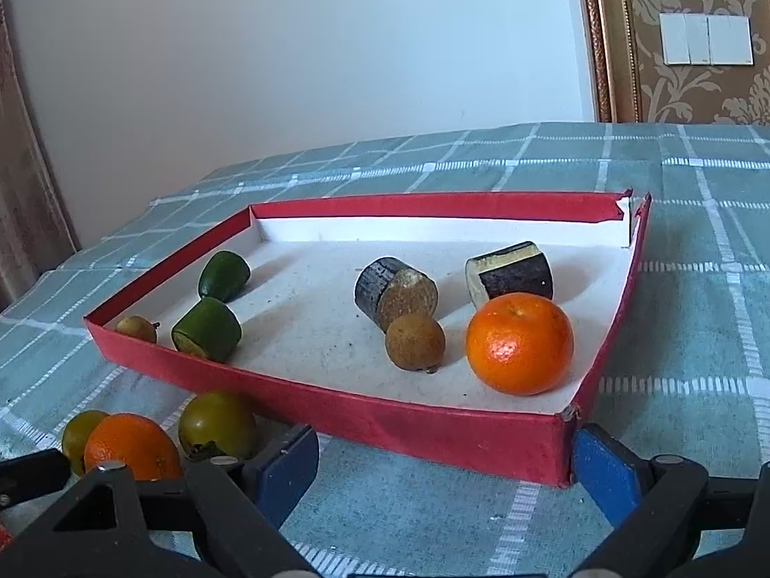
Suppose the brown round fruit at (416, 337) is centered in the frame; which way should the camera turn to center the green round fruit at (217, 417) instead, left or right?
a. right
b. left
b. left

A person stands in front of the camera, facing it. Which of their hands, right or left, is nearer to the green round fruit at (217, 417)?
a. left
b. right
b. right

